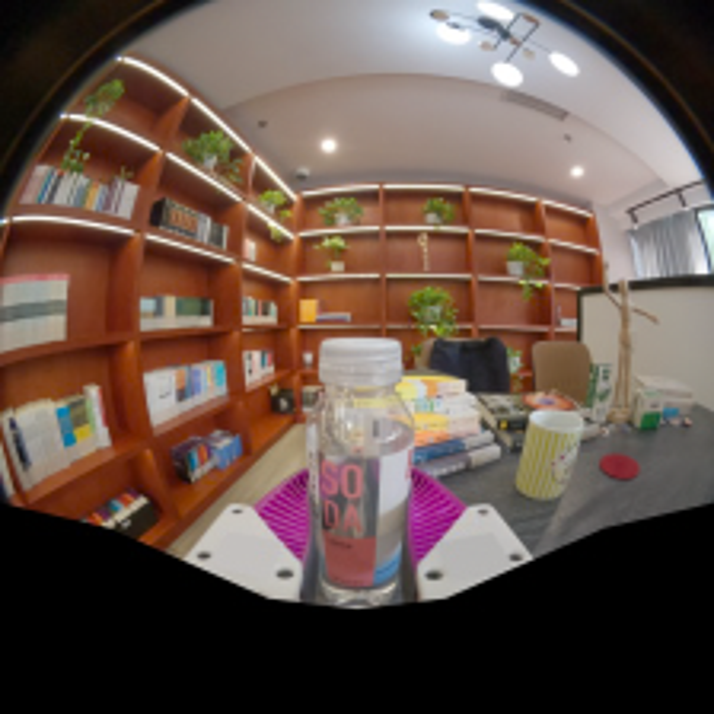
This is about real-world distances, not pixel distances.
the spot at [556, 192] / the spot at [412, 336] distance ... 2.24 meters
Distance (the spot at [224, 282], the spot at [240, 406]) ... 0.82 meters
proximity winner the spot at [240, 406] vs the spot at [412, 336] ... the spot at [240, 406]
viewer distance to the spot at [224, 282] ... 1.62 meters
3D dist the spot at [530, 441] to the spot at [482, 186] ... 2.59 meters
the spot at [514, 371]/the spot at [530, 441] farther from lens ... the spot at [514, 371]
